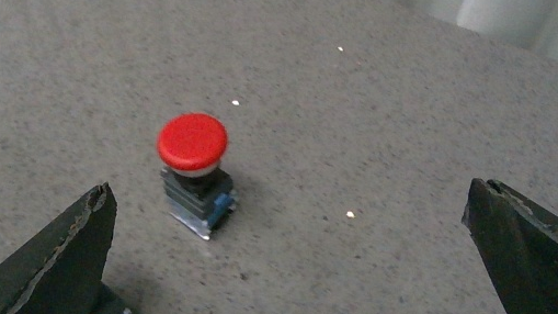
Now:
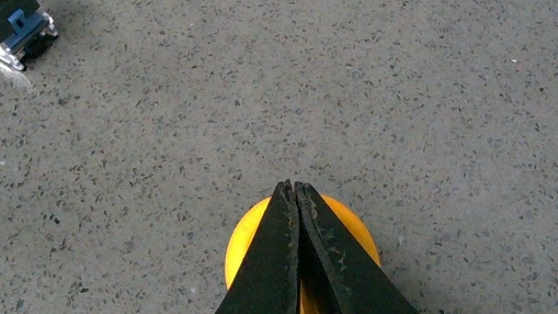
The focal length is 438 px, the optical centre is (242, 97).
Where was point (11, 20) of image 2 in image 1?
[217, 202]
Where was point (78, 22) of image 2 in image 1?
[250, 198]
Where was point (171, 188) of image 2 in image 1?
out of view
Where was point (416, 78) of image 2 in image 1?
out of view
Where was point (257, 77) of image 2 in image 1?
[415, 275]
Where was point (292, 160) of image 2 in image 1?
out of view
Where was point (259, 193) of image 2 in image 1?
out of view
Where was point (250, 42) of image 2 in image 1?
[405, 238]
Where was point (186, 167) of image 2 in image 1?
out of view
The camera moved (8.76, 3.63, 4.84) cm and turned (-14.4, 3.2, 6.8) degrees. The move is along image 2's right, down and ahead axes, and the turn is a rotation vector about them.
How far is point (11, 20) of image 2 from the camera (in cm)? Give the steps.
Same point in image 1: (217, 202)
Lens distortion: small
Corrected for the turn = (217, 202) rotated by (14.4, -3.2, -6.8) degrees = (199, 94)
Parallax in x = 199 - 11 = 188 px
Pixels from centre = 199 - 242 = -43 px
Depth = (focal length * move right - pixels from centre * move ahead) / parallax = (438 * 8.76 - (-43) * 4.84) / 188 = (3836.88 - (-208.12)) / 188 = 4045 / 188 = 21.5 cm
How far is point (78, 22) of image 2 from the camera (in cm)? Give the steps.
Same point in image 1: (250, 198)
Lens distortion: small
Corrected for the turn = (250, 198) rotated by (14.4, -3.2, -6.8) degrees = (231, 86)
Parallax in x = 231 - 78 = 153 px
Pixels from centre = 231 - 242 = -11 px
Depth = (focal length * move right - pixels from centre * move ahead) / parallax = (438 * 8.76 - (-11) * 4.84) / 153 = (3836.88 - (-53.24)) / 153 = 3890.12 / 153 = 25.4 cm
